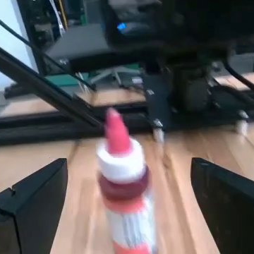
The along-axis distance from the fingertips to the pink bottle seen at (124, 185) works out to 2 cm.
